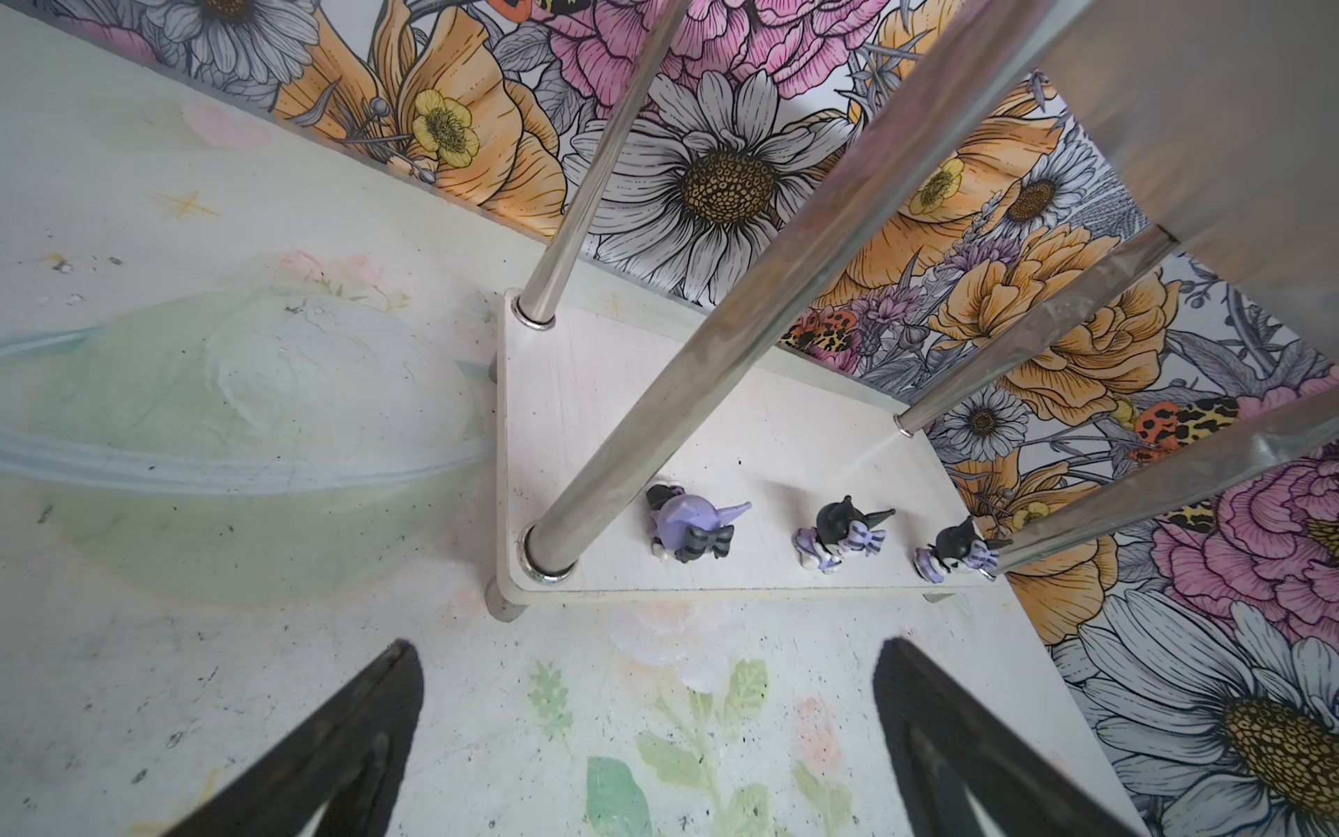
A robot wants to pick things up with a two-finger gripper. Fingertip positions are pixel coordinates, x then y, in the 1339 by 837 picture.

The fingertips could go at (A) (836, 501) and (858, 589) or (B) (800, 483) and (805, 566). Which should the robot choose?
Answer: A

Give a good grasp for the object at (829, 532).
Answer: [[818, 493], [861, 583]]

